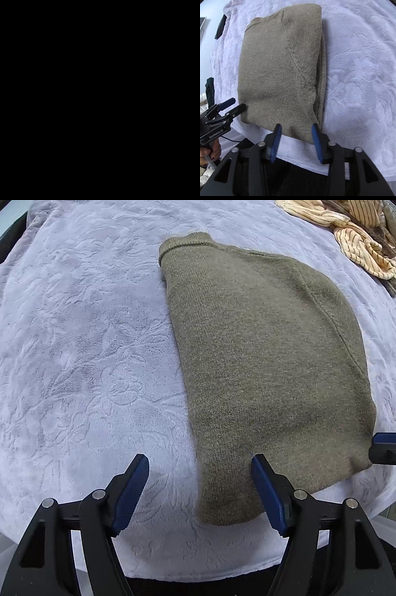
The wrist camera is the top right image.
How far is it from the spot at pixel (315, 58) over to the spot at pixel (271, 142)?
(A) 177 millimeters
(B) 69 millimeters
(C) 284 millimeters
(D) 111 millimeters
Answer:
D
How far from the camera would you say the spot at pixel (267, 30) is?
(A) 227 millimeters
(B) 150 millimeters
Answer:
B
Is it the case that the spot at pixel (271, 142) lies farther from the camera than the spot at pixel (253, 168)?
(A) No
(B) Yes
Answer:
B
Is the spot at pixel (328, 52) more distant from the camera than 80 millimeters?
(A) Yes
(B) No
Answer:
A
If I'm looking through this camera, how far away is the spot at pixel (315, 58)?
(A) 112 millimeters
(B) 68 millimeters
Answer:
A
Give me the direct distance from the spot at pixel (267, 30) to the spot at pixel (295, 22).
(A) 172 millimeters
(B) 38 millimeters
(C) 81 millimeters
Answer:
C
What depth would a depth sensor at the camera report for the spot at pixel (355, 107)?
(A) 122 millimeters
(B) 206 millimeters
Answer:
A
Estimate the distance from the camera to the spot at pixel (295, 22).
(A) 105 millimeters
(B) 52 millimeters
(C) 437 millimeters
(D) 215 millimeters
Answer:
A
